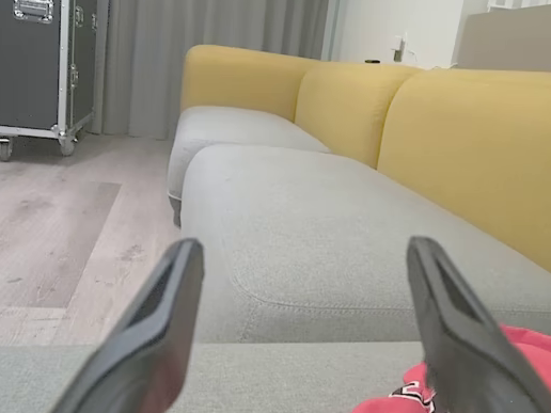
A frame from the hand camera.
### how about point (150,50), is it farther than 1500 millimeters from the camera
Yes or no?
yes

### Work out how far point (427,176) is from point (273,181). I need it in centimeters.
about 49.8 centimeters

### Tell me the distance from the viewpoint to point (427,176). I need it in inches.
about 54.6 inches

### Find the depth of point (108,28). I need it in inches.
about 133.2 inches

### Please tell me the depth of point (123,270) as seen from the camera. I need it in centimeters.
about 145.7 centimeters

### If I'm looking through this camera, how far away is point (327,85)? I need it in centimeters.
about 231.7 centimeters

